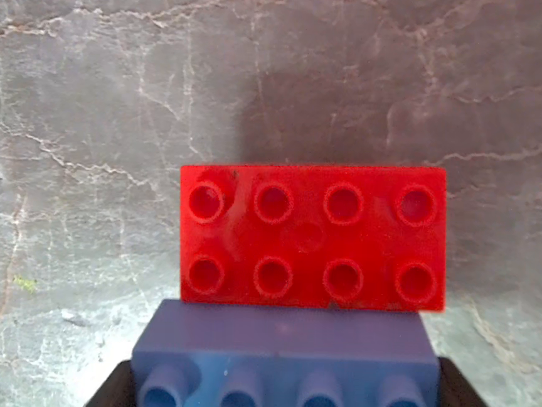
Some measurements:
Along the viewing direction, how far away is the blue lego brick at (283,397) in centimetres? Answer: 8.5cm
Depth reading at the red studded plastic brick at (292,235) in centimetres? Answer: 10.0cm
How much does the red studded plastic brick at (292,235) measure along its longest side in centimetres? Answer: 6.3cm
